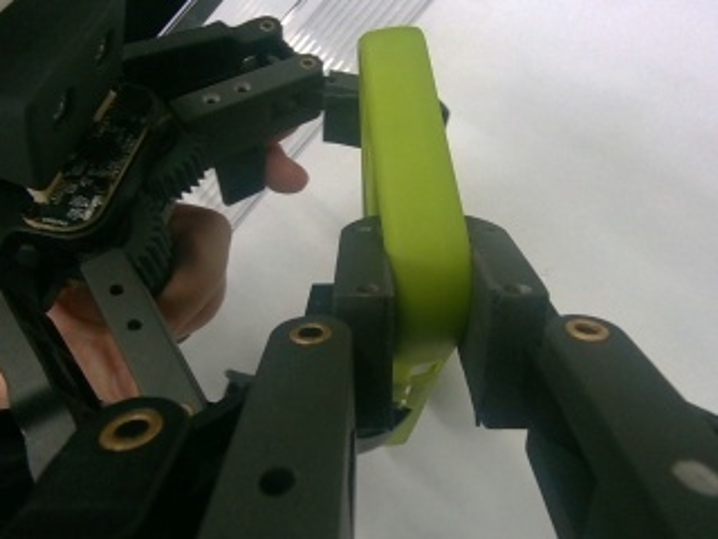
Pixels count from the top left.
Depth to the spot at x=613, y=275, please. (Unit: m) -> 0.214
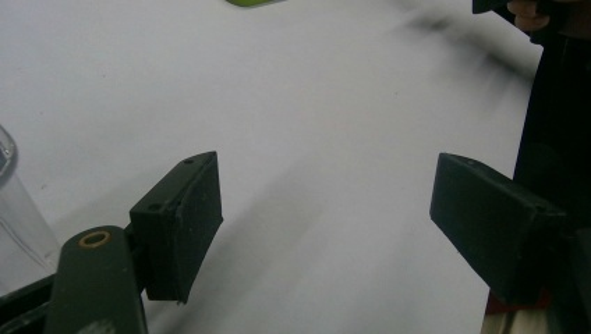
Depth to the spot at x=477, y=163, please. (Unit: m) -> 0.089
